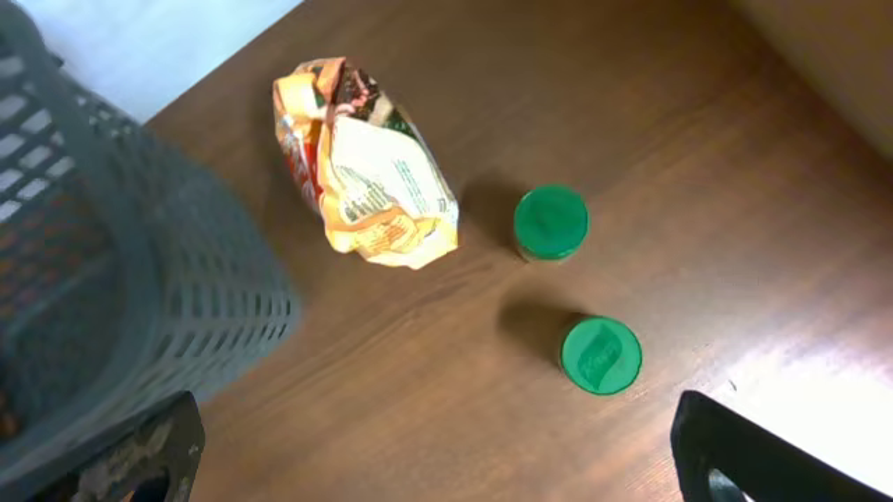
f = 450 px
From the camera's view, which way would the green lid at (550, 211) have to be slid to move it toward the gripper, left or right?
left
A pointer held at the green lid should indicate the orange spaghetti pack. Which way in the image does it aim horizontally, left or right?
left
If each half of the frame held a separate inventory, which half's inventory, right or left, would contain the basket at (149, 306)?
left
